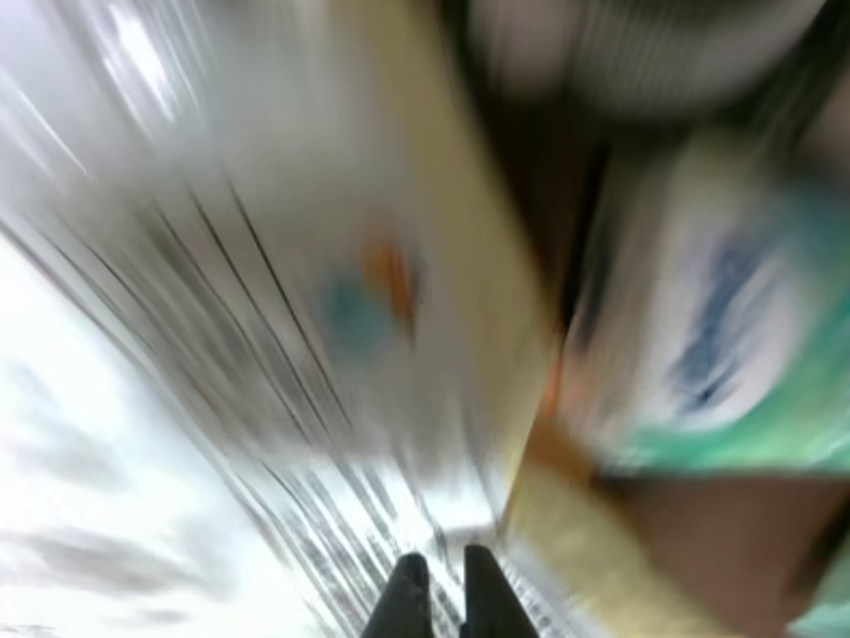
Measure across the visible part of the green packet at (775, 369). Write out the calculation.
Real size ~ 5.7 cm
Edge pixels: (750, 468), (822, 188)
Size in the image = sqrt((822 - 750)**2 + (468 - 188)**2) = 289 px
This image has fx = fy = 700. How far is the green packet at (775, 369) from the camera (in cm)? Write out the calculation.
Depth = focal length * real size / size in the image = 700 * 5.7 / 289 = 13.8 cm
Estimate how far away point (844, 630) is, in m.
0.171
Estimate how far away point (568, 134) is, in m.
0.124
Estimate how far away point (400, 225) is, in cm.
12.1
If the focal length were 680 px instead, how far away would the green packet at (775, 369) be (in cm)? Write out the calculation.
Depth = focal length * real size / size in the image = 680 * 5.7 / 289 = 13.4 cm
